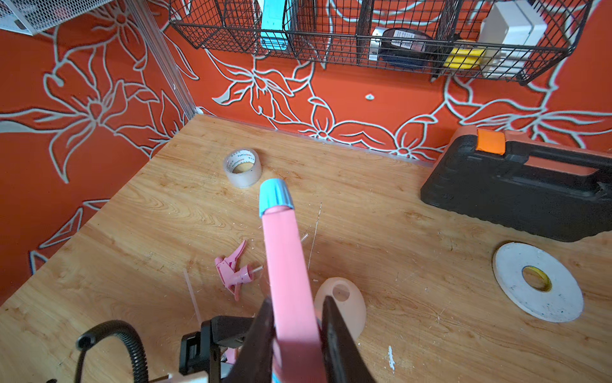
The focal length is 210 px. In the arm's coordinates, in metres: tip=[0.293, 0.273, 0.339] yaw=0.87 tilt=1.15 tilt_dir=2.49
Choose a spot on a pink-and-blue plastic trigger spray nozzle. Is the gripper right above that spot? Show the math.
Pink-and-blue plastic trigger spray nozzle: at (285, 252)
Spot straight below the gripper: (300, 309)
Gap right in the image ≈ -0.005 m
Gap up in the image ≈ 0.015 m
Image right, in the arm's axes = (cos(yaw), sin(yaw)) = (cos(0.87), sin(0.87)) = (0.645, 0.764)
Image up, in the arm's axes = (-sin(yaw), cos(yaw)) = (-0.764, 0.645)
Move = gap right · image right + gap up · image up = -0.005 · (0.645, 0.764) + 0.015 · (-0.764, 0.645) = (-0.015, 0.006) m
Target = tip + move = (0.293, 0.273) + (-0.015, 0.006) = (0.278, 0.279) m
Length of the move = √((-0.015)² + 0.006²) = 0.016 m
Lined up (within 0.02 m)? 0.016 < 0.02, so yes
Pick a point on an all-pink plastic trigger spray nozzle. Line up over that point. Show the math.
All-pink plastic trigger spray nozzle: at (232, 268)
Spot straight below the gripper: (300, 309)
Gap right in the image ≈ -0.166 m
Gap up in the image ≈ 0.129 m
Image right, in the arm's axes = (cos(yaw), sin(yaw)) = (cos(0.87), sin(0.87)) = (0.645, 0.764)
Image up, in the arm's axes = (-sin(yaw), cos(yaw)) = (-0.764, 0.645)
Move = gap right · image right + gap up · image up = -0.166 · (0.645, 0.764) + 0.129 · (-0.764, 0.645) = (-0.206, -0.044) m
Target = tip + move = (0.293, 0.273) + (-0.206, -0.044) = (0.087, 0.229) m
Length of the move = √((-0.206)² + (-0.044)²) = 0.211 m
Lined up before moving (within 0.02 m)? 0.211 ≥ 0.02, so no
